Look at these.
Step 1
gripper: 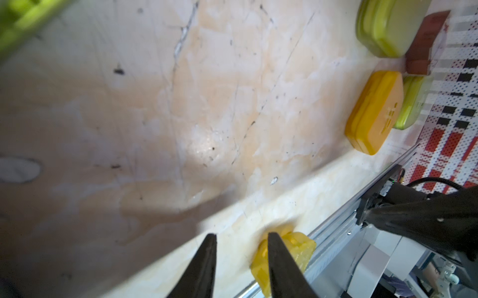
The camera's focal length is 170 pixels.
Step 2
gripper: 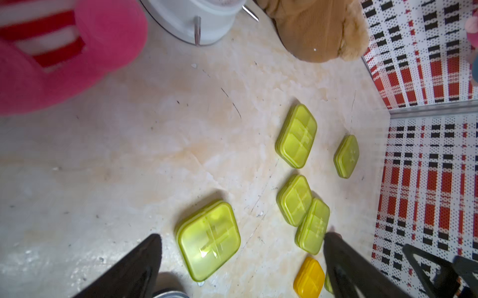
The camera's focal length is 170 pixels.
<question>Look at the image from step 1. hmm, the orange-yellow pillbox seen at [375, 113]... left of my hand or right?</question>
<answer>Should be right.</answer>
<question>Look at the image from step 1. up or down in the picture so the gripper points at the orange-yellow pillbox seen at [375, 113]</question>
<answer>Shift up, then it points at the orange-yellow pillbox seen at [375, 113].</answer>
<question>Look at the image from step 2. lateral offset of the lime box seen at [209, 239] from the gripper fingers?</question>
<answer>Approximately 37mm to the left.</answer>
